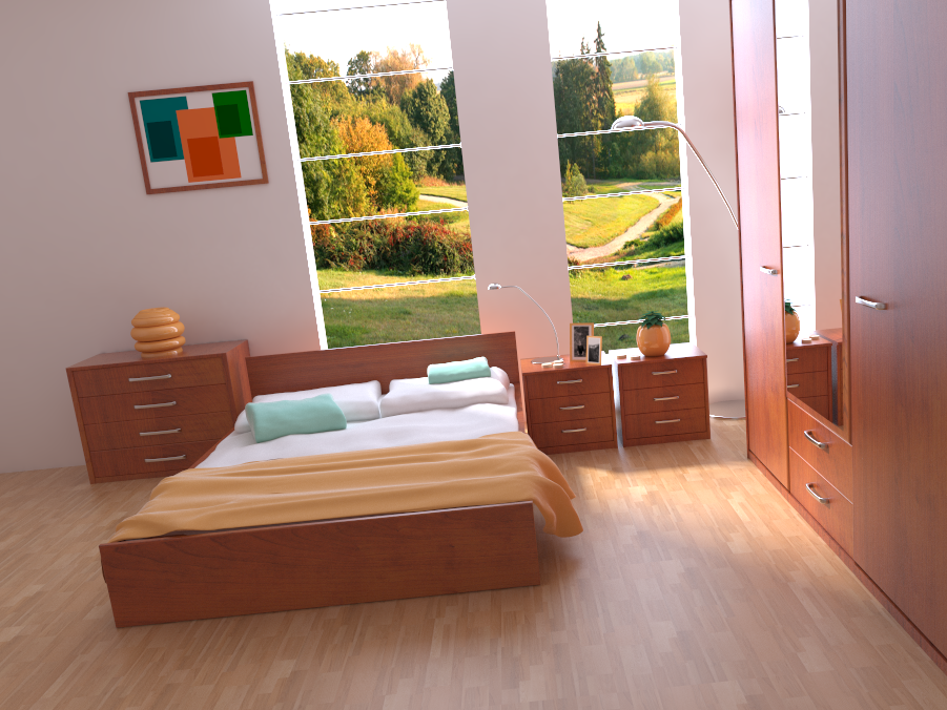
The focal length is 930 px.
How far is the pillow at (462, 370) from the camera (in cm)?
472.8
